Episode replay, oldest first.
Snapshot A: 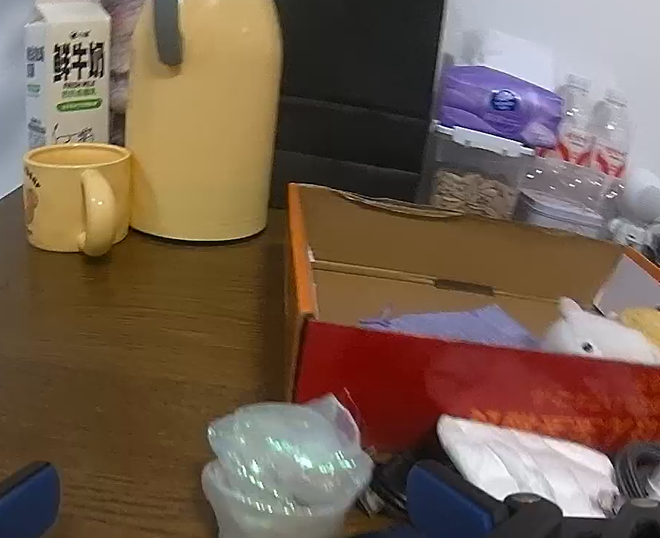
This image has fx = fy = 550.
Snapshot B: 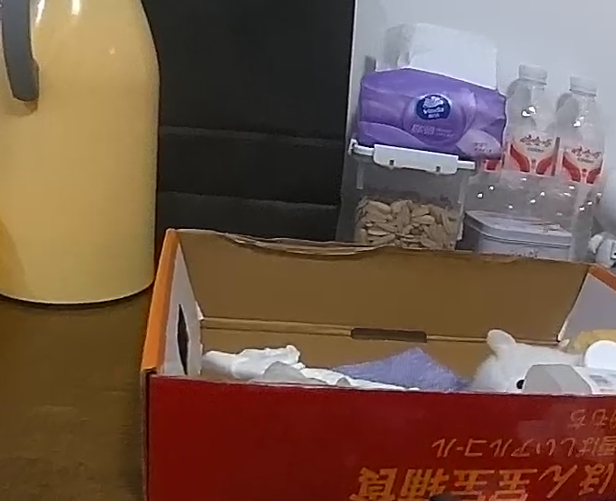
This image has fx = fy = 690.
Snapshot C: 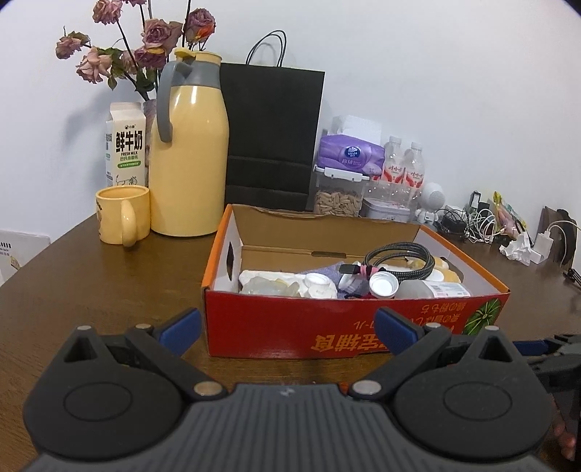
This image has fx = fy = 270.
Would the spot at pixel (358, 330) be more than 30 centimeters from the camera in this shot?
No
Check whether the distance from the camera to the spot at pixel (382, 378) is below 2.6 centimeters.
No
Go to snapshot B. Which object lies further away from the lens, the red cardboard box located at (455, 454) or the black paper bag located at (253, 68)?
The black paper bag
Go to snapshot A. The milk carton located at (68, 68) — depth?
48.3 centimeters
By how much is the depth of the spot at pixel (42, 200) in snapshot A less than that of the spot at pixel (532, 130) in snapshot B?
33.7 centimeters
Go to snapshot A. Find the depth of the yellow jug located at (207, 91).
43.2 centimeters
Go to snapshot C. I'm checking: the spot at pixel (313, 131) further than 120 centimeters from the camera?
No
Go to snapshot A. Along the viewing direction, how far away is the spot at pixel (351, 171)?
61.2 centimeters
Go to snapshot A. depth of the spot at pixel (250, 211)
50.4 centimeters
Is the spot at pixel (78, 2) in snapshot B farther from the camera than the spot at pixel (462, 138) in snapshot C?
No
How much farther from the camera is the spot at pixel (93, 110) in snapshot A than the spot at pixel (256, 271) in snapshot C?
18.8 centimeters
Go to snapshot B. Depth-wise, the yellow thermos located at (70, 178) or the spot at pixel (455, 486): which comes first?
The spot at pixel (455, 486)
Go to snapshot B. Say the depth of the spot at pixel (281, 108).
62.7 centimeters
